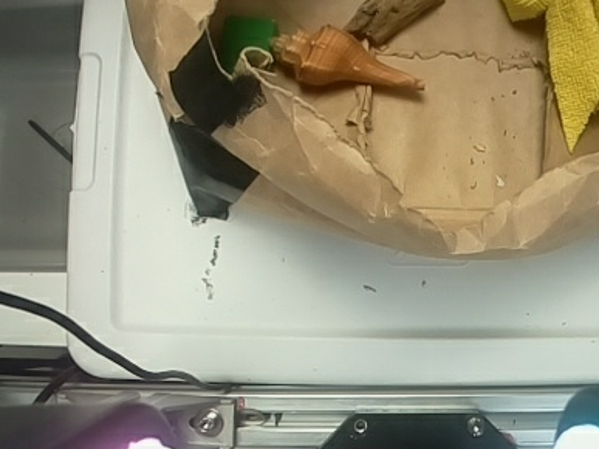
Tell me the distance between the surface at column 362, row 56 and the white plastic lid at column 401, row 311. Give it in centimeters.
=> 14
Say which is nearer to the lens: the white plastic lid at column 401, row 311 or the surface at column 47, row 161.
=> white plastic lid at column 401, row 311
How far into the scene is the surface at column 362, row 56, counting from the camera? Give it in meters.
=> 0.28
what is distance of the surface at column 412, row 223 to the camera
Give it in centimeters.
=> 16
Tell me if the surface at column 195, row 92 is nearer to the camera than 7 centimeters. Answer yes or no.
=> no
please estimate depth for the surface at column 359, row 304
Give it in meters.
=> 0.28
